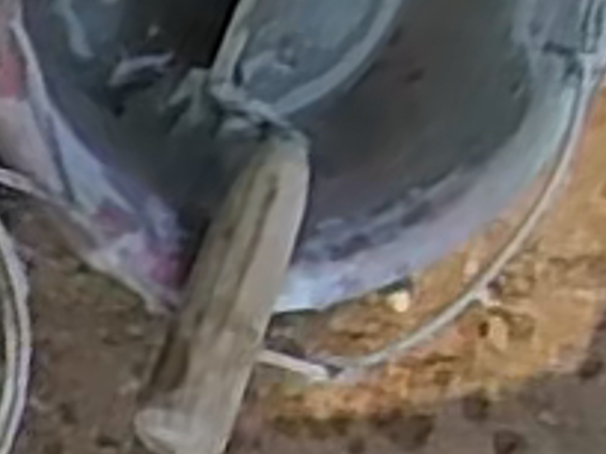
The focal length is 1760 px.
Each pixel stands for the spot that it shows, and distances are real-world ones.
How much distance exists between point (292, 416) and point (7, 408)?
25.4 centimetres

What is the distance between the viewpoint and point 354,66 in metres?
0.733

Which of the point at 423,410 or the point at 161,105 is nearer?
the point at 161,105

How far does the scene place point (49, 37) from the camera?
0.712m

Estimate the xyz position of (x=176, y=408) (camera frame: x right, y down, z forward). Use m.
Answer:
(-0.043, 0.061, 0.598)

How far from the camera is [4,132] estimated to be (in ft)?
1.956

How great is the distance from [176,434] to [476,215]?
0.508 feet

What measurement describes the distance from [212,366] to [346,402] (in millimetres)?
243

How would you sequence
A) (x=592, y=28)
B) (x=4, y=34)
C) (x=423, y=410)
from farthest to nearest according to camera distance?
(x=423, y=410)
(x=592, y=28)
(x=4, y=34)

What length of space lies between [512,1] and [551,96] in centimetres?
4.4

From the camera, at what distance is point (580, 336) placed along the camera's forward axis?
87.8 centimetres

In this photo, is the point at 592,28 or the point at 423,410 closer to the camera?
the point at 592,28

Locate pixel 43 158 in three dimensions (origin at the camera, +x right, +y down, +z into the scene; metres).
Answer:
(-0.090, -0.023, 0.605)

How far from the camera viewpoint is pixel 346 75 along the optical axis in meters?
0.735

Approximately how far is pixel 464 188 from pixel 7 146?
186 mm

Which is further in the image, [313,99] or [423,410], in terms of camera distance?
[423,410]

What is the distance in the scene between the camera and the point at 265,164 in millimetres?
651

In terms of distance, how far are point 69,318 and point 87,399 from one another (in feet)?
0.121

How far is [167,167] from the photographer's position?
2.323ft

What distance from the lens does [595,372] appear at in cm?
88.4

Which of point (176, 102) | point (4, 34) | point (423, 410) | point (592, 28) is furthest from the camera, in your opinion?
point (423, 410)

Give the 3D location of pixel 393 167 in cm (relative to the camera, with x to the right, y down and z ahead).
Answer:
(3.6, -2.4, 71.2)

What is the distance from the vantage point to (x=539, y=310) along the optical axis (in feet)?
2.857
